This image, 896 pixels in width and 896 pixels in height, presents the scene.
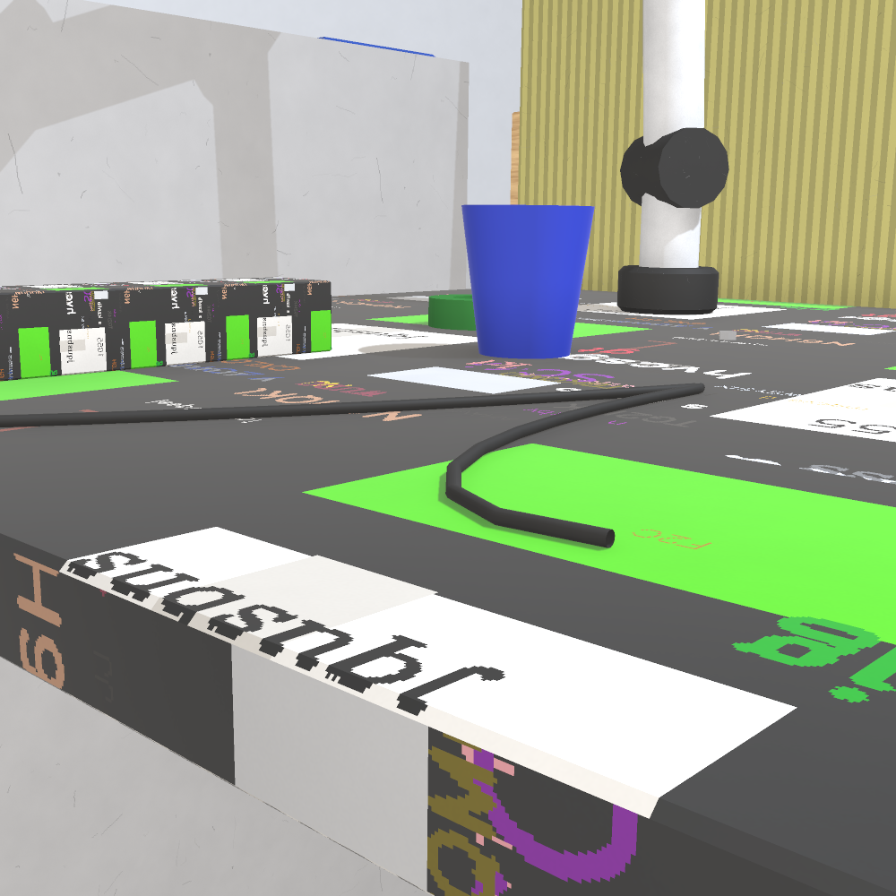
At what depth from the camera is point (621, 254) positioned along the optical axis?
3.777 ft

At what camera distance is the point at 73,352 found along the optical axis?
503 mm

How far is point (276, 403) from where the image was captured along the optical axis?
1.420 ft

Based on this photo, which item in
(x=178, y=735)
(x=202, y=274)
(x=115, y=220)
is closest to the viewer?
(x=178, y=735)

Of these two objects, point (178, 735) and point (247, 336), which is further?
point (247, 336)

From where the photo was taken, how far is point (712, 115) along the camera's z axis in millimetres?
1063

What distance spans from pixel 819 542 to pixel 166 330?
0.362 metres

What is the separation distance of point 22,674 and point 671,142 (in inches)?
26.85

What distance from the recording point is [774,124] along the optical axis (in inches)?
40.27

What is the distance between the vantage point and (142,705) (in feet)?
0.710

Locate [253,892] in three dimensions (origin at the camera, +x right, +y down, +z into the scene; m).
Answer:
(-0.204, 0.466, 1.197)

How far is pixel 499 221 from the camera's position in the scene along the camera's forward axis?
56.4 centimetres

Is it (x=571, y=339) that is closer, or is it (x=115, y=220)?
(x=571, y=339)

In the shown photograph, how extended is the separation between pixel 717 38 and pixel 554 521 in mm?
916

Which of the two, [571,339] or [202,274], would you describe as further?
[202,274]

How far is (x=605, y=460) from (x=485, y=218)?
0.858 feet

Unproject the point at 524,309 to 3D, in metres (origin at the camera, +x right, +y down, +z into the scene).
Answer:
(0.039, -0.070, 0.575)

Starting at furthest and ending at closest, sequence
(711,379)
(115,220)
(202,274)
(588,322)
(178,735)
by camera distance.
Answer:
(202,274) → (115,220) → (588,322) → (711,379) → (178,735)

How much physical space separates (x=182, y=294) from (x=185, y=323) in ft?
0.046

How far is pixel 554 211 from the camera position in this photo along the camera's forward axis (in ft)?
1.839

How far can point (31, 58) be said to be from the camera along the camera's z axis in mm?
898

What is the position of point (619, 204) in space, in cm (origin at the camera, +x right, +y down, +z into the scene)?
(17.2, -24.4, 114.5)

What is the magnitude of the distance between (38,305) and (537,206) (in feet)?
0.775
